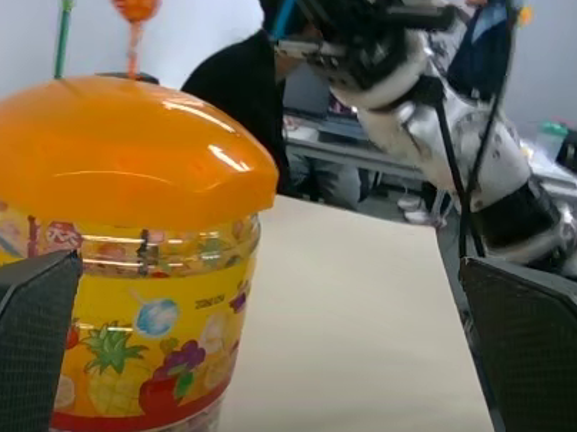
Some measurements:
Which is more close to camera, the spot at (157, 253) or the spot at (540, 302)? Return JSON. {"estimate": "spot at (540, 302)"}
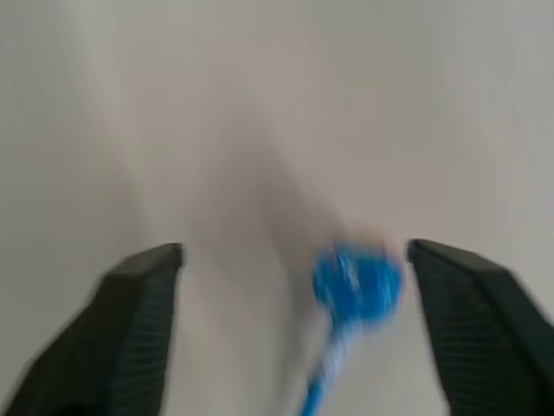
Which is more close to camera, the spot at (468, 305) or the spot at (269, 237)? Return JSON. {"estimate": "spot at (468, 305)"}
